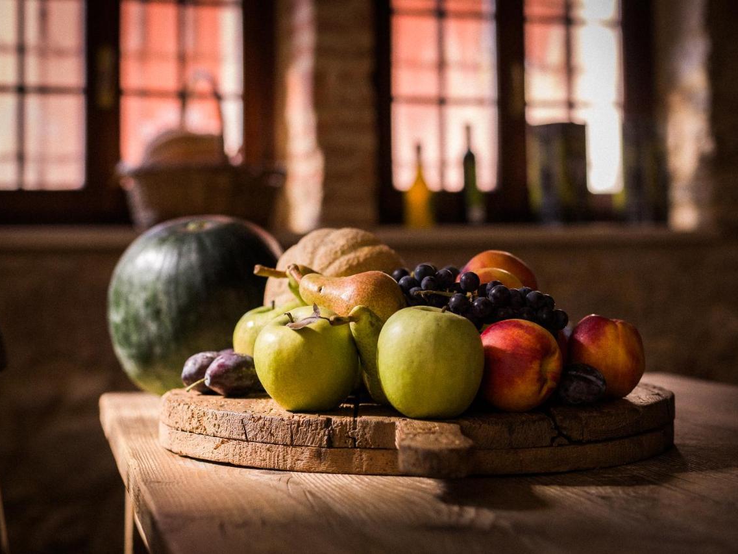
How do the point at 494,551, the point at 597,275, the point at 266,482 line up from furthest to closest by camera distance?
the point at 597,275
the point at 266,482
the point at 494,551

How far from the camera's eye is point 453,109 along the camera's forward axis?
3.31 metres

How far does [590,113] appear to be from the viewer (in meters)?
3.50

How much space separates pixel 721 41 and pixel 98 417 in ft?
9.38

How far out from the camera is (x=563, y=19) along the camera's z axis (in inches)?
135

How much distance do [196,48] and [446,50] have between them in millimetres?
1050

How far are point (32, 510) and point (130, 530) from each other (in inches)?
51.1

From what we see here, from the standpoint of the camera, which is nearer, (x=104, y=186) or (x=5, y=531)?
(x=5, y=531)

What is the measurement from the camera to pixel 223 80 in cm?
306

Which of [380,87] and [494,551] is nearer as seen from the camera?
[494,551]

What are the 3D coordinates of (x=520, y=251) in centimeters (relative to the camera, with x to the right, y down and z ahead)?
(59, -10, 300)

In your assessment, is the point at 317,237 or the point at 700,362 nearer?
the point at 317,237

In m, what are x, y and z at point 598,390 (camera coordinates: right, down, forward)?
(0.26, 0.13, 0.89)

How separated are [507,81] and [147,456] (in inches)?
108

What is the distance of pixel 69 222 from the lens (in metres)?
2.88

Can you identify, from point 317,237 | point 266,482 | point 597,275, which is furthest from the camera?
point 597,275

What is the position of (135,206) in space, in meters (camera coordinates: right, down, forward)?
(-0.75, -0.23, 2.46)

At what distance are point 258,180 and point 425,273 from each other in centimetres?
143

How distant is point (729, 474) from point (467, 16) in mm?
2823

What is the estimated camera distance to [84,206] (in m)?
2.90

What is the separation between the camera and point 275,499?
0.72m

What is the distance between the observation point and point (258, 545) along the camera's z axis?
0.59m

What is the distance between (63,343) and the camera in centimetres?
254
